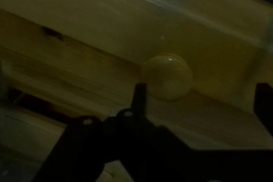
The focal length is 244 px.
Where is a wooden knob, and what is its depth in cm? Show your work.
Pixel: (169, 77)
Edge pixels: (154, 56), (180, 98)
Size in the image = sqrt((180 - 154)^2 + (98 - 56)^2) = 49 px
Physical size ≈ 4.3 cm
Depth = focal length * physical size / size in the image = 244 * 4.3 / 49 = 21.4 cm
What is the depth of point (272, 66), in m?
0.20
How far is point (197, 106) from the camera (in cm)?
24.9
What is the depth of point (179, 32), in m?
0.19
